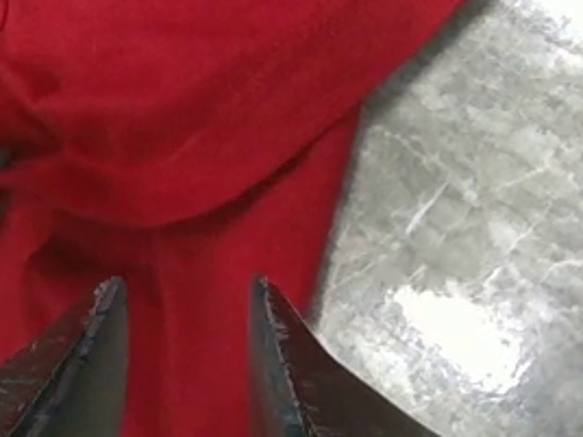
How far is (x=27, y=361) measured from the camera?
0.103 meters

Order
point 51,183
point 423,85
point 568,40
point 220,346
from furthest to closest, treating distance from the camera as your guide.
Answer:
1. point 51,183
2. point 220,346
3. point 423,85
4. point 568,40

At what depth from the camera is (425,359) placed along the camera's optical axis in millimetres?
226

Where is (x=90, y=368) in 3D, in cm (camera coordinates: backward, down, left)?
(-10.5, 1.9, 2.5)

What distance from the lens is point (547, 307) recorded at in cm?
20.6

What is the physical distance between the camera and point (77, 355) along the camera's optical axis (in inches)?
4.16

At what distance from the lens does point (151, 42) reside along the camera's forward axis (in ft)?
0.898

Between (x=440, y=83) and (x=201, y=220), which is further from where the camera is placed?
(x=201, y=220)

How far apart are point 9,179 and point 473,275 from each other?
16.1 cm

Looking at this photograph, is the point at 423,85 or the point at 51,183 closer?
the point at 423,85

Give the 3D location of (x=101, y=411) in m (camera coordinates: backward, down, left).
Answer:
(-0.114, 0.026, 0.026)

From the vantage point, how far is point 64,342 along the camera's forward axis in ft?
0.364

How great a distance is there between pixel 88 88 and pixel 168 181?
4.7 centimetres

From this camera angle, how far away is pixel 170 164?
26.2 centimetres

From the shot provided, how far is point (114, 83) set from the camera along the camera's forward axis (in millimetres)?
277

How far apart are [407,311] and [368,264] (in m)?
0.017

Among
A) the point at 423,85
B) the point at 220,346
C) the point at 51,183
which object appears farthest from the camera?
the point at 51,183

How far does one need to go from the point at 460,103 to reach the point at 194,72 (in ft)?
0.280

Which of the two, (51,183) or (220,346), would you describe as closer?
(220,346)

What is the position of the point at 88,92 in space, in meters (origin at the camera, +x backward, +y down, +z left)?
(-0.278, -0.042, 0.067)

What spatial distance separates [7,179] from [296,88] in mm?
113

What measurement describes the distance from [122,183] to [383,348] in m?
0.097

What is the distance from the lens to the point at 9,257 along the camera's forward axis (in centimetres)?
32.3
